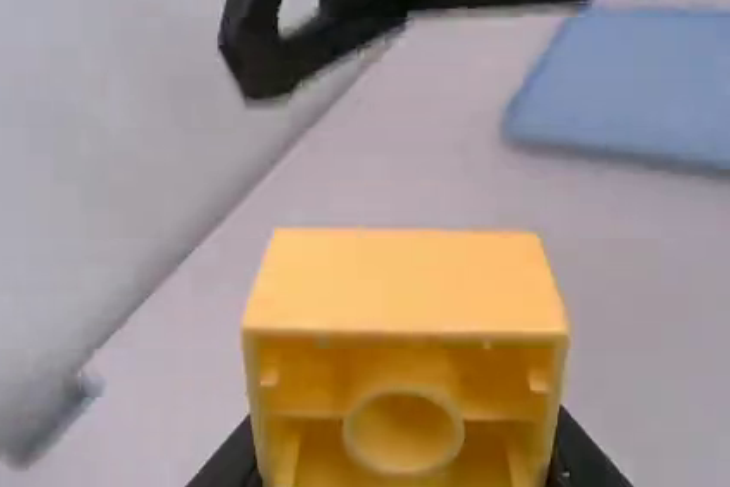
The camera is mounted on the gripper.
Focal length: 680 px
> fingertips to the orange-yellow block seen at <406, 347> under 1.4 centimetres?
No.
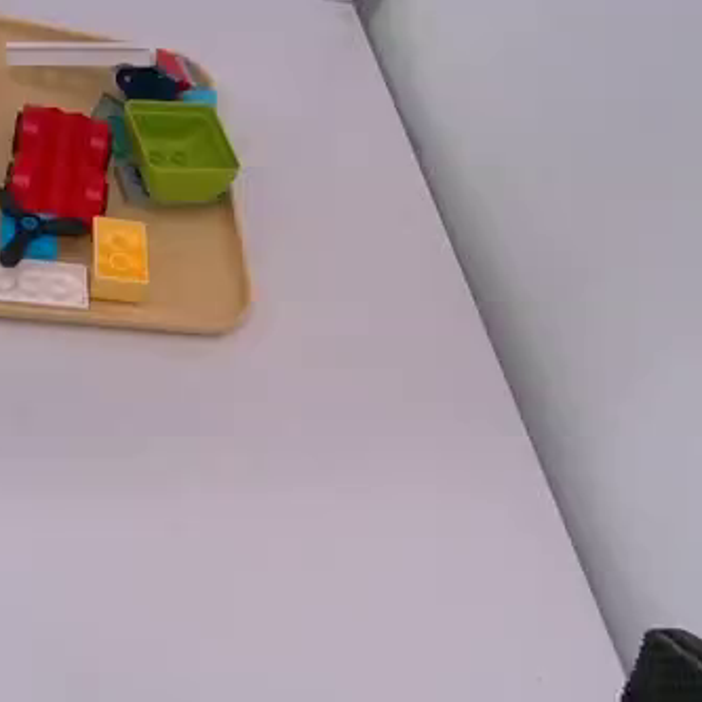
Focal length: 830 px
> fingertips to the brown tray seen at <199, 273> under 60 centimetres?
Yes.
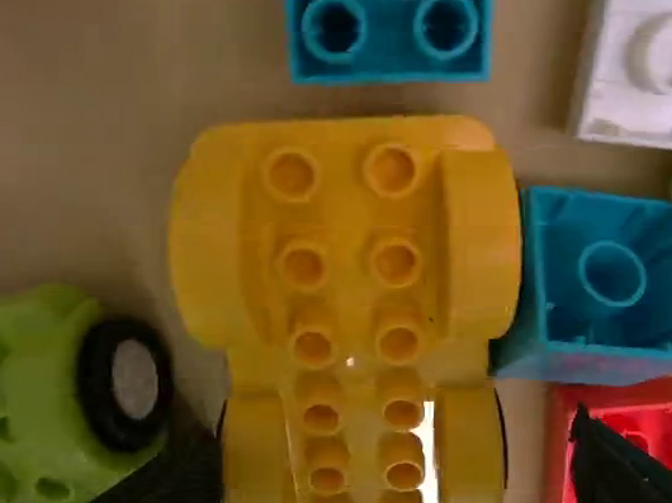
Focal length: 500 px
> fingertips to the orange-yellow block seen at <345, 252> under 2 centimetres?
No.
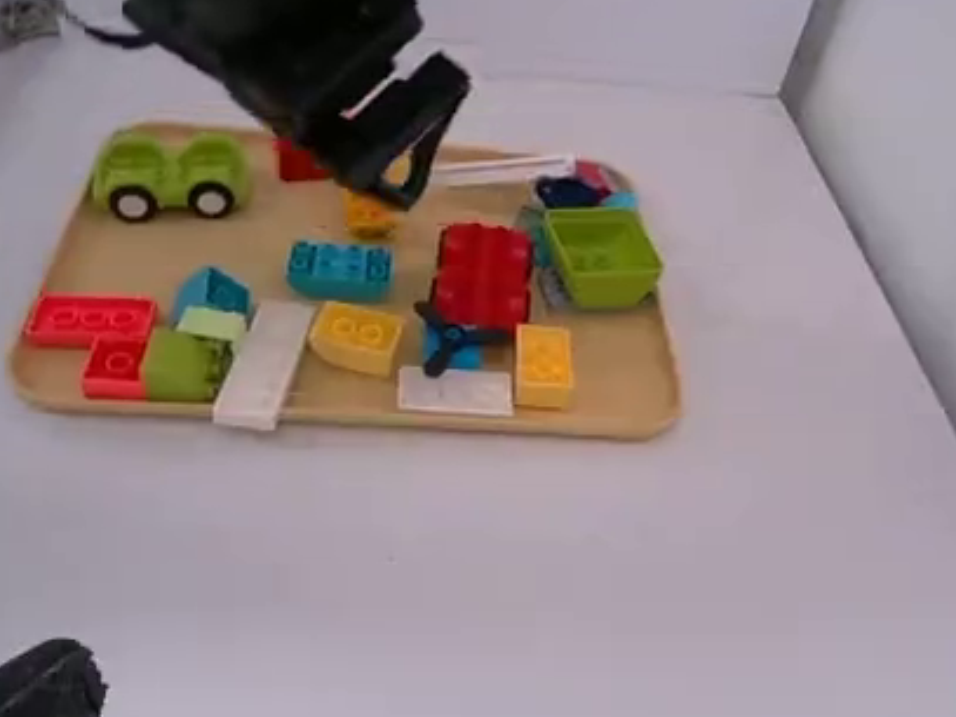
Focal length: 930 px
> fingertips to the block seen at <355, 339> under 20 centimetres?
No.
